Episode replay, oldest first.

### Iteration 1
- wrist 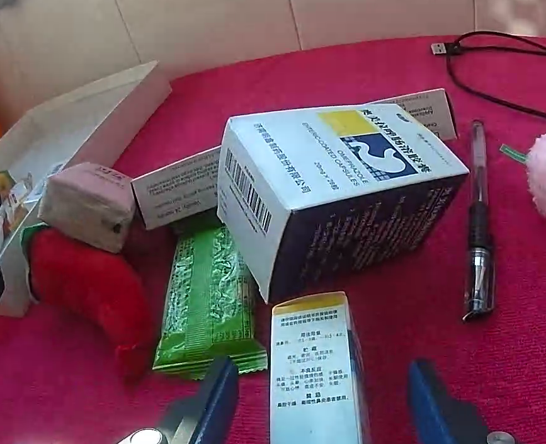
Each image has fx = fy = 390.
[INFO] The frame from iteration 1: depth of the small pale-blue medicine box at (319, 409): 9.5cm

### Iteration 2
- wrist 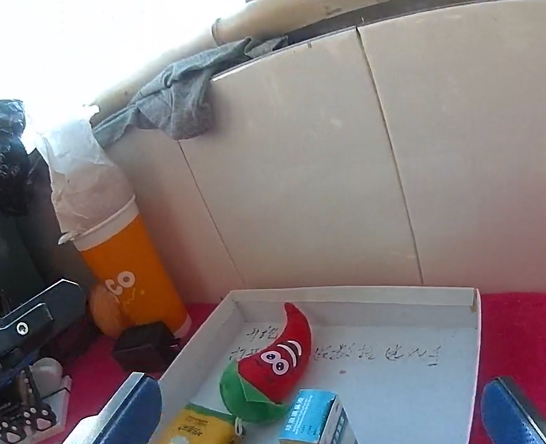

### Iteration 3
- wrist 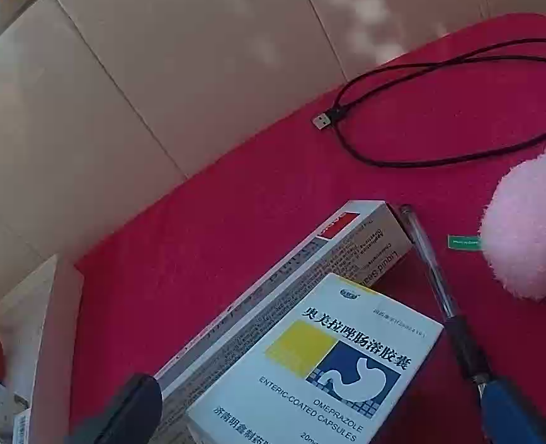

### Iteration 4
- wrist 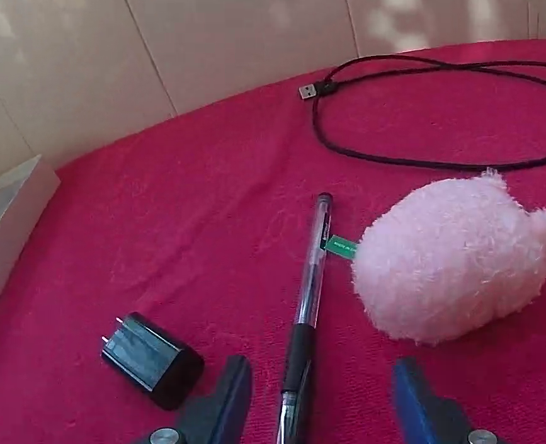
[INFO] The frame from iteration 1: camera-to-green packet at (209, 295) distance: 17.2cm

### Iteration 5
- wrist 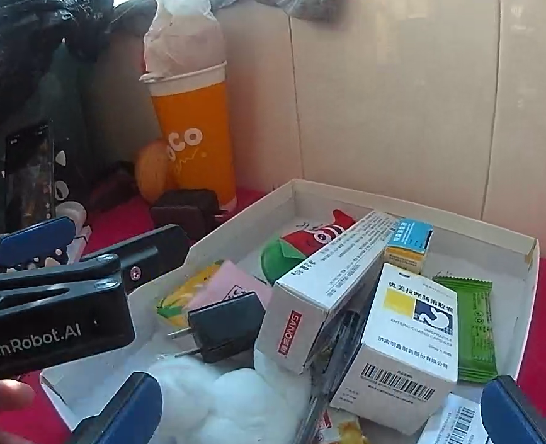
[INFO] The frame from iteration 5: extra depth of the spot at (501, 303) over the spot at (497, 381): 17.5cm
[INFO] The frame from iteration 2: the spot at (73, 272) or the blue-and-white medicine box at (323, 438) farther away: the spot at (73, 272)
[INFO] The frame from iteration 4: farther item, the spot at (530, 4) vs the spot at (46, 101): the spot at (46, 101)
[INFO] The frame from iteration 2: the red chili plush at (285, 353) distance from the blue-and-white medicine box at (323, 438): 12.0cm
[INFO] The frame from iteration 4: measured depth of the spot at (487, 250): 11.4cm
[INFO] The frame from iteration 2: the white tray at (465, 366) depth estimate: 25.7cm
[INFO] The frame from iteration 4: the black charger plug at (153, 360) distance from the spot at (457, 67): 32.2cm
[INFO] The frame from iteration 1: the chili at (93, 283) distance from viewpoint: 17.7cm
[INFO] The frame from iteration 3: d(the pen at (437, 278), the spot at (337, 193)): 10.9cm
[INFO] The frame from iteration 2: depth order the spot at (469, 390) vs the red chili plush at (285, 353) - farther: the red chili plush at (285, 353)
